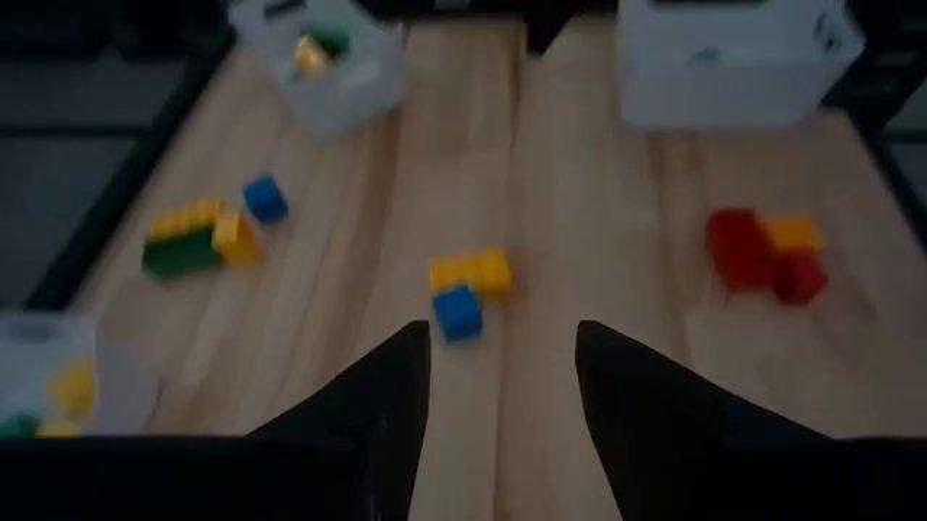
<question>Is the green block seen at (175, 255)'s pixel column index in the image lower than the blue cube seen at (458, 311)'s?</question>
<answer>yes</answer>
<question>Sweeping your eyes right to left across the picture, which one do you see second, the green block seen at (175, 255) or the red block seen at (800, 284)?</question>
<answer>the green block</answer>
<question>If someone looked at this image through the back of the sheet, on which side of the yellow block seen at (233, 238) would they see the blue cube seen at (458, 311), left or right?</question>
<answer>left</answer>
<question>To drag the yellow block seen at (233, 238) away from the red block seen at (800, 284), should I pull it rightward in the picture?</question>
<answer>no</answer>
